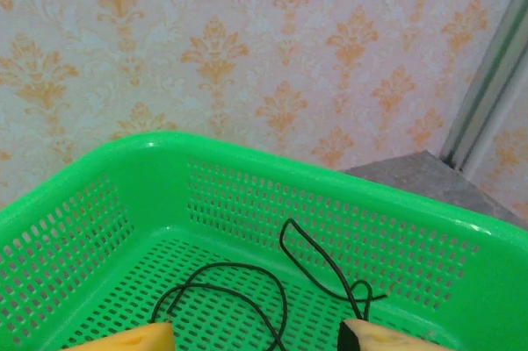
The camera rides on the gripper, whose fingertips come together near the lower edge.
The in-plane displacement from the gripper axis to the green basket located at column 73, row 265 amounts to 147 mm to the left and 91 mm down.
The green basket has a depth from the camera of 283 mm.
